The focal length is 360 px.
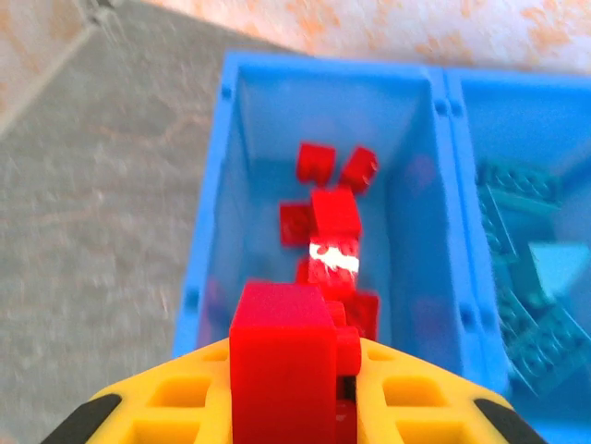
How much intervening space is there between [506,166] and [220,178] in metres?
0.26

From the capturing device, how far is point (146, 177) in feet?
1.11

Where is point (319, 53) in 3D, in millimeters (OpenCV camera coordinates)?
(33, -193, 412)

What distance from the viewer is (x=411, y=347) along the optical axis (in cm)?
24.0

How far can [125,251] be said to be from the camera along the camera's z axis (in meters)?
0.31

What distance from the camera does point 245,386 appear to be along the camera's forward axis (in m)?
0.06

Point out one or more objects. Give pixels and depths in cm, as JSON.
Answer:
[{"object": "blue bin", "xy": [207, 242], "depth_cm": 19.6}, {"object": "red lego", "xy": [280, 342], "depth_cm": 6.0}]

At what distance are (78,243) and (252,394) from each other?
1.004ft

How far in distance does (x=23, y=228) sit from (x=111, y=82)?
17.2 centimetres

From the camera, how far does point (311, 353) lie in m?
0.06

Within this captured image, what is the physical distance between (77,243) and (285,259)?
18.0 cm

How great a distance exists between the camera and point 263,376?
2.38 inches

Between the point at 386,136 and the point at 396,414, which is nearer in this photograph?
the point at 396,414

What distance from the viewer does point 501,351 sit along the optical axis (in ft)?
0.58

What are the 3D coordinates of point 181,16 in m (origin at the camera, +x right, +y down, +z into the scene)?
(-0.129, -0.243, 0.424)

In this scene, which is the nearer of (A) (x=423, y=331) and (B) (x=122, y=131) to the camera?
(A) (x=423, y=331)

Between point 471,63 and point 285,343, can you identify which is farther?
point 471,63

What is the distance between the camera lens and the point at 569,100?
25.4 centimetres
